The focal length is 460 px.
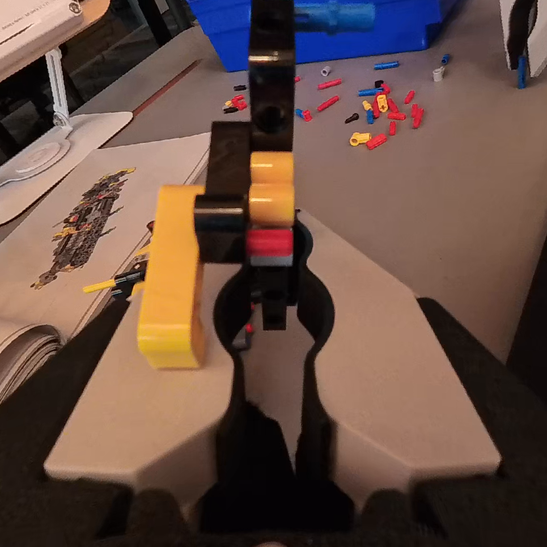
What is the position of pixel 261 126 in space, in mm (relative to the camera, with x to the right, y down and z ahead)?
(-2, -28, 85)

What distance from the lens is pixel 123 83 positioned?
0.72 meters

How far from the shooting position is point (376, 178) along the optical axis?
1.048ft

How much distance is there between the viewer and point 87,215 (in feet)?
1.41

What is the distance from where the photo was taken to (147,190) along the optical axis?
42.1cm

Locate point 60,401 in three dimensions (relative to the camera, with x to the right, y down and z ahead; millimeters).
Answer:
(-34, 20, 75)

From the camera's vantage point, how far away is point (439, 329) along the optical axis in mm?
88

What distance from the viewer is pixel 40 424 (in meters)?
0.07

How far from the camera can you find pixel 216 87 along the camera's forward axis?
1.825 feet

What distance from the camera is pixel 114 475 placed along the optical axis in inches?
2.55

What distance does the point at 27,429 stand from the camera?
0.07m
